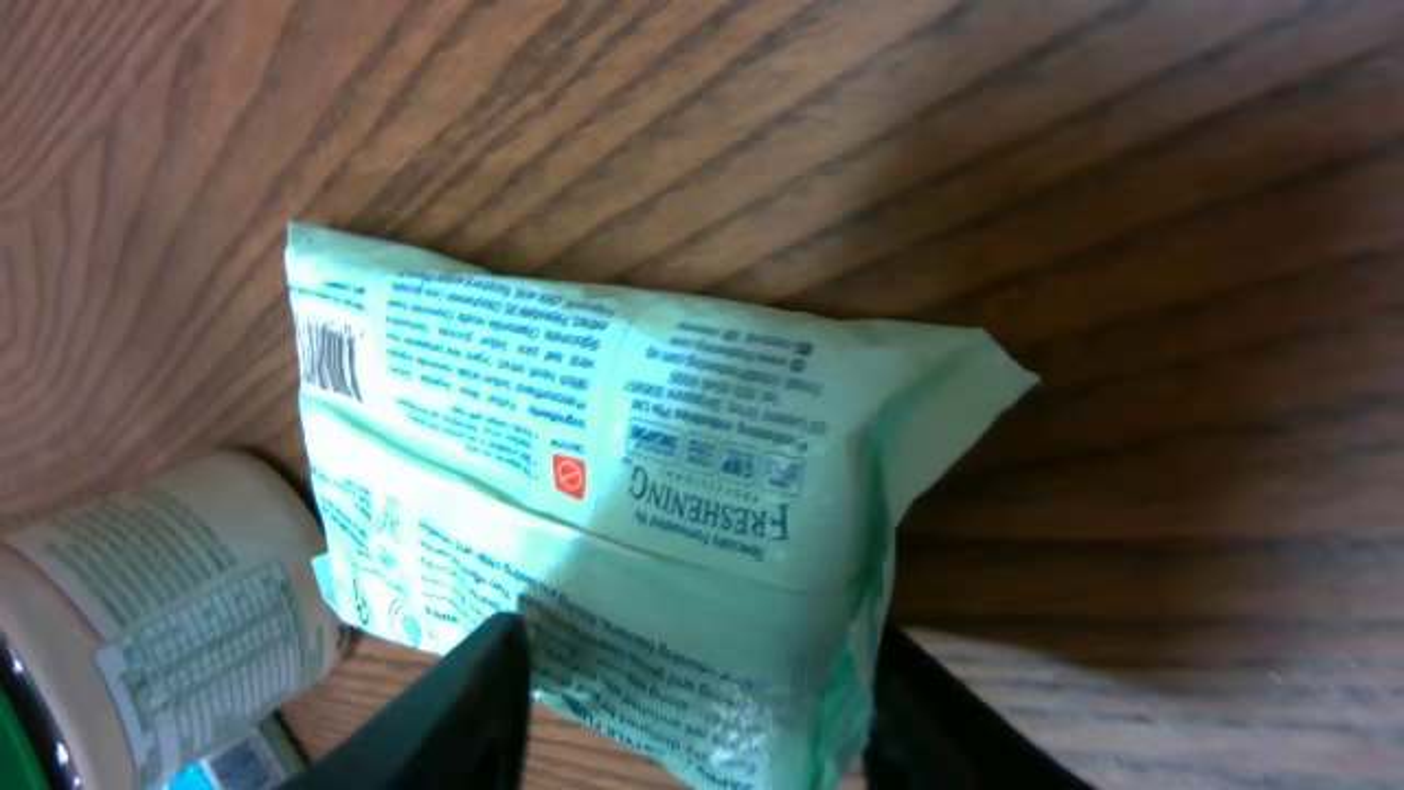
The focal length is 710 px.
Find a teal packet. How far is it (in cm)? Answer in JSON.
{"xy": [621, 461], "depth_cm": 8.9}
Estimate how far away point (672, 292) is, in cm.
10.1
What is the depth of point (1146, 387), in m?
0.079
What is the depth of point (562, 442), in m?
0.094
